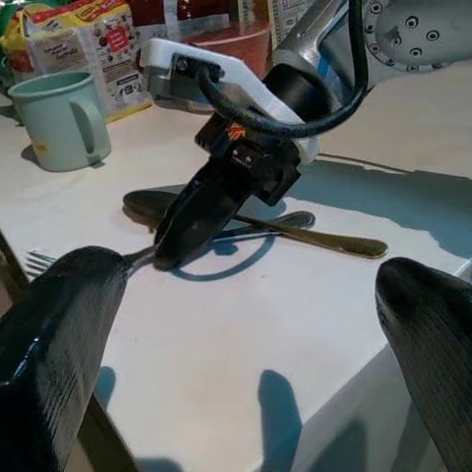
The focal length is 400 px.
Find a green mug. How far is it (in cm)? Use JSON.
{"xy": [57, 105], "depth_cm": 36.0}
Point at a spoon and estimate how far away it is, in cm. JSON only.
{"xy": [143, 202], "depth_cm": 30.5}
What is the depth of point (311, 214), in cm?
27.5
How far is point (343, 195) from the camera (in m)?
0.29
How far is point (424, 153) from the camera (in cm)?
32.8
